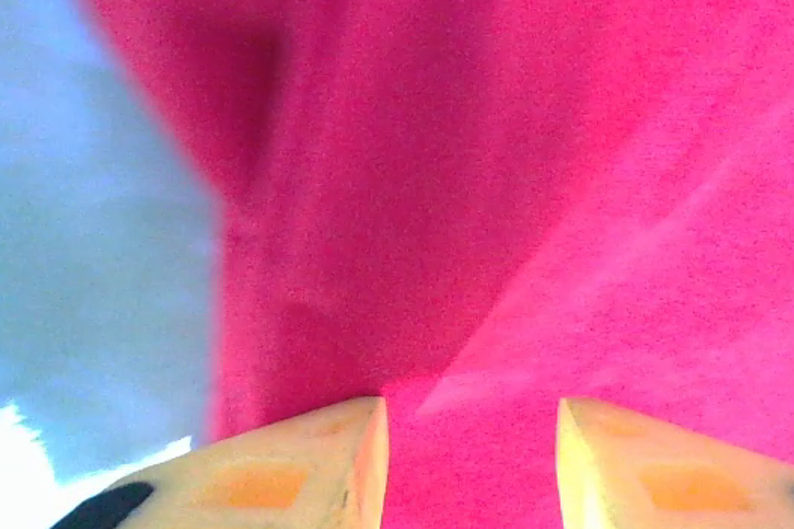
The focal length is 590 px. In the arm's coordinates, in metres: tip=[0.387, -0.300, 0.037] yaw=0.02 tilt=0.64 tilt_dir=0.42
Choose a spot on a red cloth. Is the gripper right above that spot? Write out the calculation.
Red cloth: at (549, 122)
Spot straight below the gripper: (429, 354)
Offset right in the image: about 0.020 m
Offset up in the image: about 0.041 m
Image right, in the arm's axes = (cos(yaw), sin(yaw)) = (cos(0.02), sin(0.02)) = (1.000, 0.020)
Image up, in the arm's axes = (-sin(yaw), cos(yaw)) = (-0.020, 1.000)
Move = offset right * image right + offset up * image up = 0.020 * (1.000, 0.020) + 0.041 * (-0.020, 1.000) = (0.019, 0.041) m
New position = tip + move = (0.387, -0.300) + (0.019, 0.041) = (0.406, -0.259) m
Length of the move = sqrt(0.019^2 + 0.041^2) = 0.045 m
Lined up (within 0.02 m)? 0.045 >= 0.02, so no
